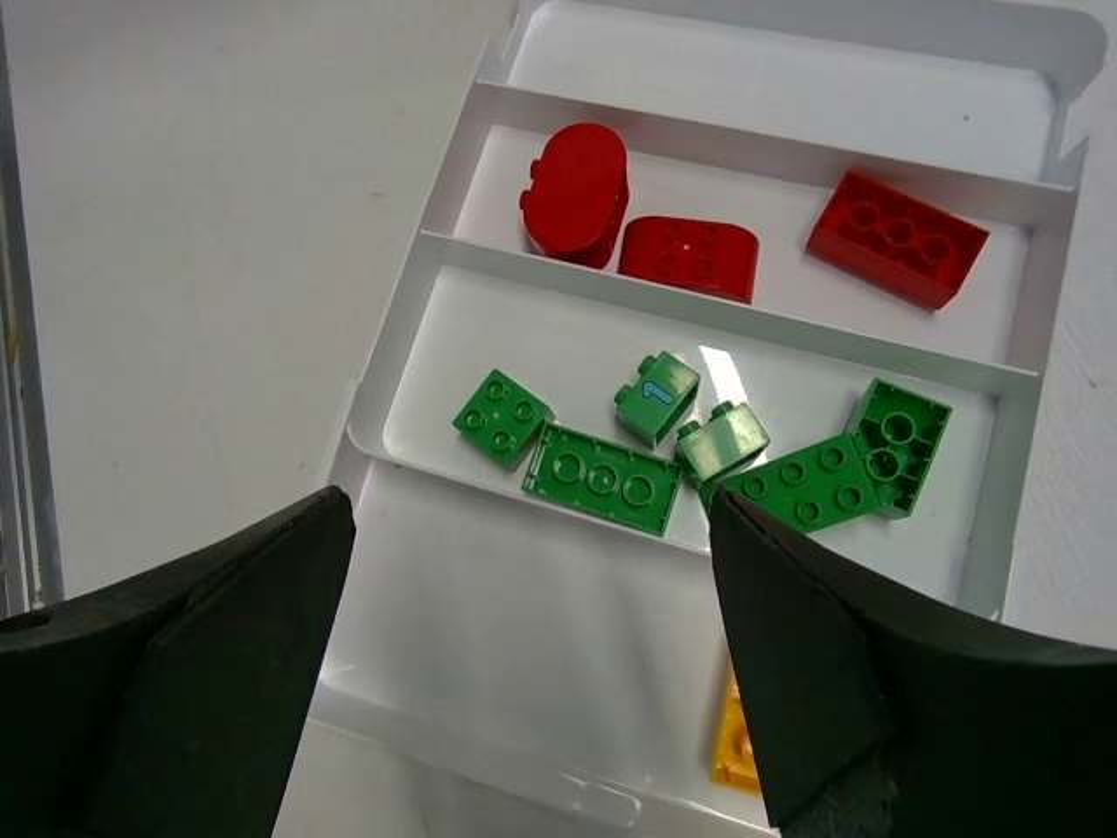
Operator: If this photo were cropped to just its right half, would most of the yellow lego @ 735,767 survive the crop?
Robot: Yes
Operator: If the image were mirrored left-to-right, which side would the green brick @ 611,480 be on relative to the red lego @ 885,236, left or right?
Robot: Right
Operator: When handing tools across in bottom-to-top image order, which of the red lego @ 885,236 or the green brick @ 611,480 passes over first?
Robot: The green brick
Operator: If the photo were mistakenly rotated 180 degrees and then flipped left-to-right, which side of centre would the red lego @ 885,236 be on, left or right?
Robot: Right
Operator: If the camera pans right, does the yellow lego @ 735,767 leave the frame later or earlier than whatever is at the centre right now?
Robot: Later
